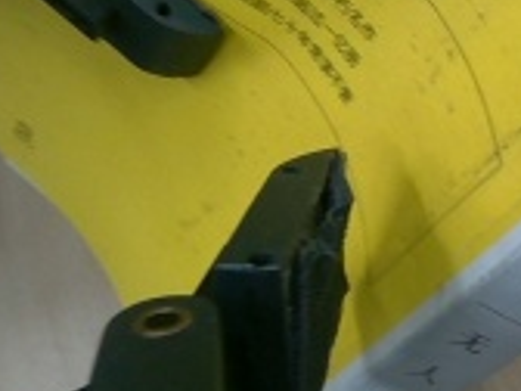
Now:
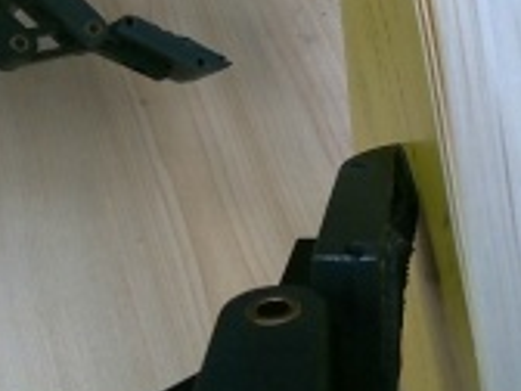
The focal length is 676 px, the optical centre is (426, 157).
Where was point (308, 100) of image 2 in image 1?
hidden
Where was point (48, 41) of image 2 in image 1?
moved
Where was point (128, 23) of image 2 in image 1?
moved
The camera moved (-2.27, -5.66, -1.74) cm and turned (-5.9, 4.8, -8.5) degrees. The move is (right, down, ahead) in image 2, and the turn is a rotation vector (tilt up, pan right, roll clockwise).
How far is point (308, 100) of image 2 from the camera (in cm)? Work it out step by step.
In image 1: hidden, so can't triangulate
Estimated depth ~ 30.4 cm
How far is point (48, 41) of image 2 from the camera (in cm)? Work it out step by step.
In image 1: it moved, so can't triangulate
Estimated depth ~ 20.8 cm
